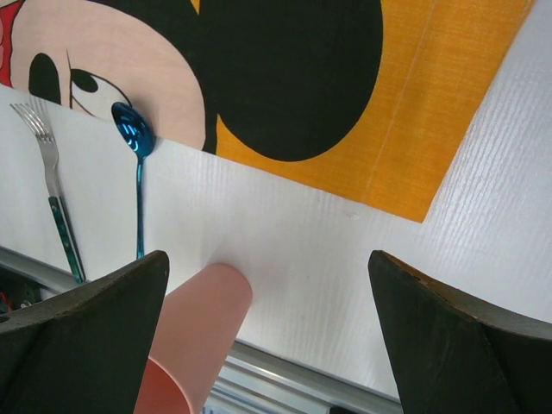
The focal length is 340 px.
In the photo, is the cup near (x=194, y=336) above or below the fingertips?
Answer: below
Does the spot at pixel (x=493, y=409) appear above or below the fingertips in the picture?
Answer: below
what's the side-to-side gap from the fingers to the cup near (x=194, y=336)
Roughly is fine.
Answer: left by 5 centimeters
